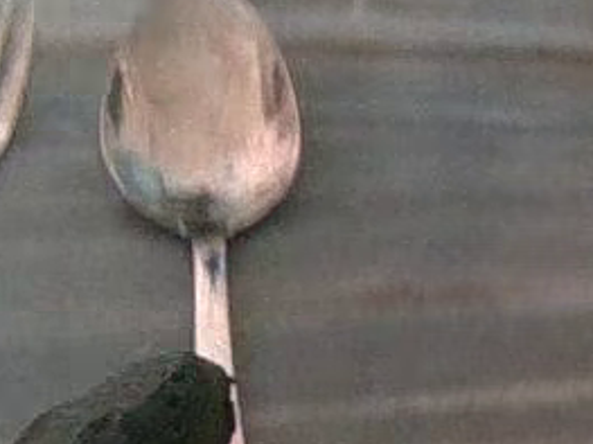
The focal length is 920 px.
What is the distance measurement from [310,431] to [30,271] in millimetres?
63

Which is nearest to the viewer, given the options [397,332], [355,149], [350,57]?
[397,332]

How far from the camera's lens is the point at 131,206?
0.19 meters

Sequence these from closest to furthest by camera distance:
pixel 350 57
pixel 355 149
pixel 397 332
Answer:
pixel 397 332 < pixel 355 149 < pixel 350 57

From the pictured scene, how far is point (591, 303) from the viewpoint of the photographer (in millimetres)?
169

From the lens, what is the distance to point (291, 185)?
0.642 feet

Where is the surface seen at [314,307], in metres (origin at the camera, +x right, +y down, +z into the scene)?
(0.004, 0.016, 0.167)

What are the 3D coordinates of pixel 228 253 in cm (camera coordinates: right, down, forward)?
(-1.2, 0.6, 17.9)

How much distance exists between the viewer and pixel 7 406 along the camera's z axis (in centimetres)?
14.8

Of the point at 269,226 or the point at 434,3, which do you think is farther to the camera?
the point at 434,3

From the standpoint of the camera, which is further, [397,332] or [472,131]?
[472,131]

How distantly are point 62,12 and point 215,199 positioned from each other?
0.09 meters

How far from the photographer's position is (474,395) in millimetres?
150

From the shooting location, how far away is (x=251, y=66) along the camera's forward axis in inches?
8.78

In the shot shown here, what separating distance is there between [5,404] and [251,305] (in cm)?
4.4

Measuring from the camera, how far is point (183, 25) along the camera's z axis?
24.4 cm

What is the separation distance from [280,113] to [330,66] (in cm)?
3.6

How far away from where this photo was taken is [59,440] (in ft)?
0.26

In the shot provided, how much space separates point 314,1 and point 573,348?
14.4cm

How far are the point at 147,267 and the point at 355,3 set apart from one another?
0.408ft

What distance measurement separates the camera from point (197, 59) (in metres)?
0.23

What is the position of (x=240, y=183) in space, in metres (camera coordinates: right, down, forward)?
(-0.011, -0.007, 0.190)

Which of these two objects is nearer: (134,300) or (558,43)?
(134,300)
